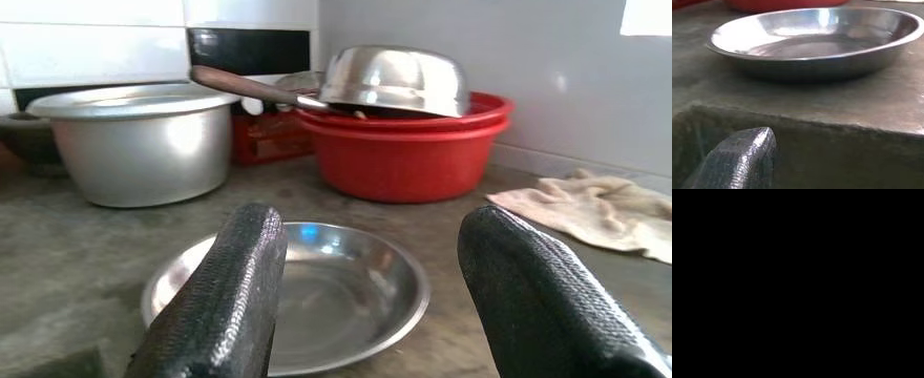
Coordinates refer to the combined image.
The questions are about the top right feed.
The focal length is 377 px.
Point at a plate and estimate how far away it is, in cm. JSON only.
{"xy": [817, 39], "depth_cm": 38.5}
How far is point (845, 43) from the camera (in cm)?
37.6
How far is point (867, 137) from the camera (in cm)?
22.0
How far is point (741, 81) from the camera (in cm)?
30.2
